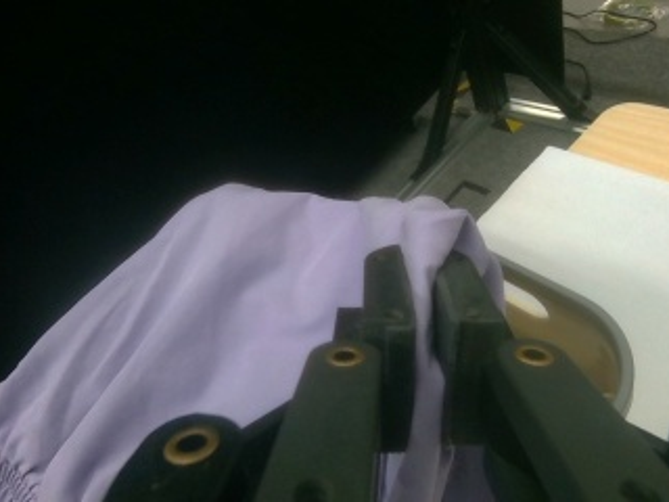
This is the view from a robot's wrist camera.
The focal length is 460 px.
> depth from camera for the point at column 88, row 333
18.4 centimeters.
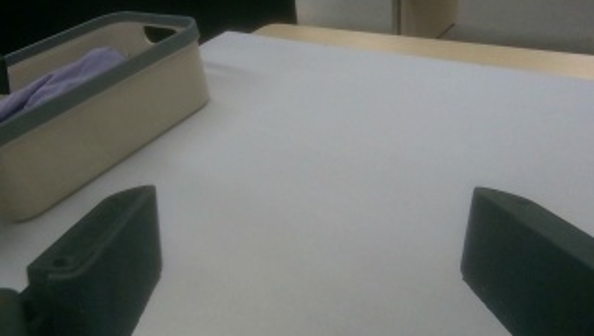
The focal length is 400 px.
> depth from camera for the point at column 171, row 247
29.1 centimeters.
